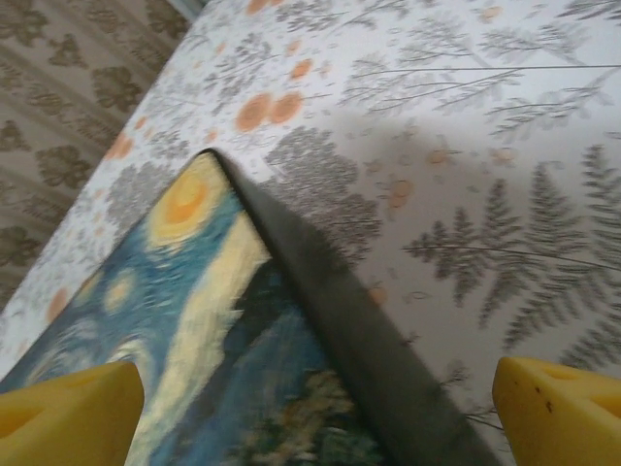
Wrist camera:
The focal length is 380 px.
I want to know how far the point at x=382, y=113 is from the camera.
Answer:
23.6 centimeters
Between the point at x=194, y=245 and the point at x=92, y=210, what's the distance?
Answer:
39.5 centimeters
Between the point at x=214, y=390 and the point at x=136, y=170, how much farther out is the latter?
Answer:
32.6 centimeters
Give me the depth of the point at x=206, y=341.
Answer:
11.7 centimeters
